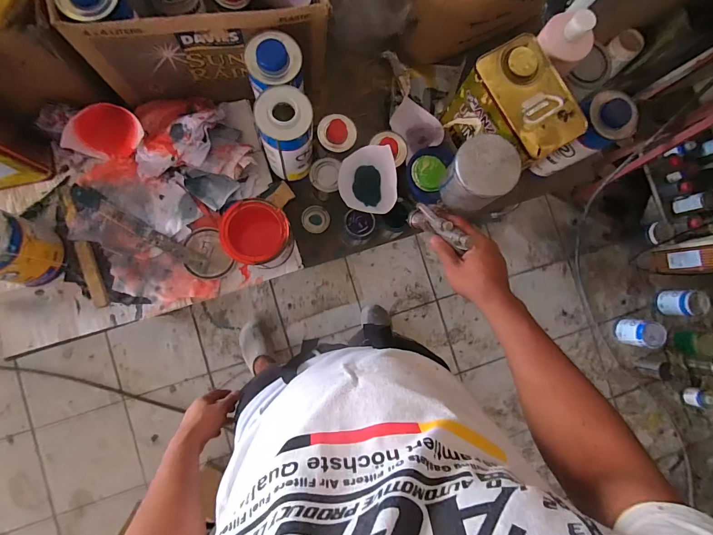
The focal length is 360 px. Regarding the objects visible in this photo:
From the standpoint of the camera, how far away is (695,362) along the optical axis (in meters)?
1.46

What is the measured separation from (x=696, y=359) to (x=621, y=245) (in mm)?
533

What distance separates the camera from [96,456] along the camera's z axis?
118.3 centimetres

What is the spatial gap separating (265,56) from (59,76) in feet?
1.08

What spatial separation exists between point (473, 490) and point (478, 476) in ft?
0.06

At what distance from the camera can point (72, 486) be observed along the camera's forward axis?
1162 millimetres

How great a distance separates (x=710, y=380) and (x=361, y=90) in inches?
73.99

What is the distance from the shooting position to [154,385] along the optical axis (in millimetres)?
1250

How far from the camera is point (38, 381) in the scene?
1181 millimetres

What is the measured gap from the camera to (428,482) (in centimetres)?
25.1

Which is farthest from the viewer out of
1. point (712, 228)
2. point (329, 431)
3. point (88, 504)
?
point (712, 228)

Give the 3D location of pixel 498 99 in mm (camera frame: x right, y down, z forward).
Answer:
(201, -238, 505)

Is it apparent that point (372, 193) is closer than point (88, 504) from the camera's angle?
Yes

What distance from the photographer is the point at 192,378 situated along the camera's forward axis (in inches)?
49.71

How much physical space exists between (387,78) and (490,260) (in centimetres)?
47.6

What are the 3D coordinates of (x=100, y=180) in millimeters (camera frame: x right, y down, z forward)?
(-455, -153, 633)

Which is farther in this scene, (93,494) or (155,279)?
(93,494)

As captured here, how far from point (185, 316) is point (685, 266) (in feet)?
6.36

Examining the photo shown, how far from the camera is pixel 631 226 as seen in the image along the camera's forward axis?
150.6 cm

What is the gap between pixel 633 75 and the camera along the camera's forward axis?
127.6 centimetres

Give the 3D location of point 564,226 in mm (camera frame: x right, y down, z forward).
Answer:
(858, -167, 1471)

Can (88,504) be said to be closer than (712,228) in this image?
Yes

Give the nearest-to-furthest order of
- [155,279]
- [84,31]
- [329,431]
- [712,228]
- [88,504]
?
1. [329,431]
2. [84,31]
3. [155,279]
4. [88,504]
5. [712,228]
